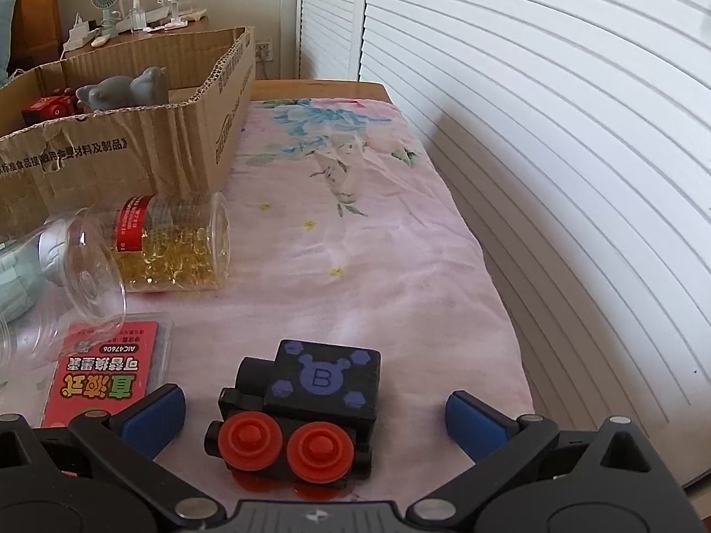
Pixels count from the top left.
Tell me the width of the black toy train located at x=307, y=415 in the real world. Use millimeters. 50
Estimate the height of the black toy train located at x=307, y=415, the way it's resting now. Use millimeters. 26
